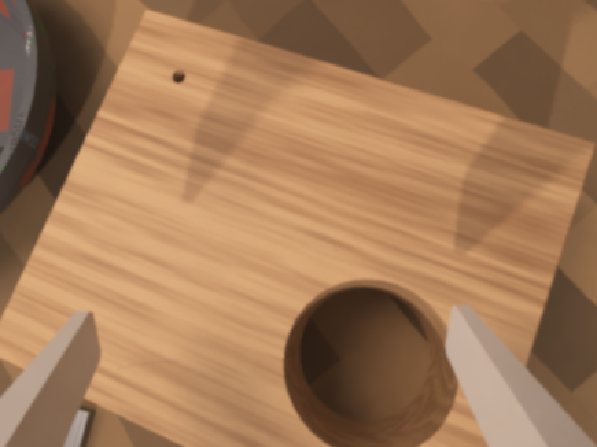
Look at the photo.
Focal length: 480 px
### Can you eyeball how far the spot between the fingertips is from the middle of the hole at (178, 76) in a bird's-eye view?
3in

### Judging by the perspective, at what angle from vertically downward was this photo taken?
12°

